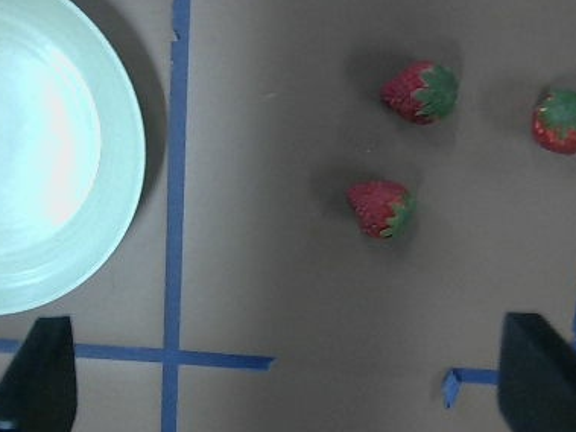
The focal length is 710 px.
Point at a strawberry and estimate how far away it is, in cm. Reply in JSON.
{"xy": [382, 203], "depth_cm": 37.0}
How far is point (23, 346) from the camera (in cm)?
13.0
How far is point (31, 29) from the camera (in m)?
0.374
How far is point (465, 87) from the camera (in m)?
0.377
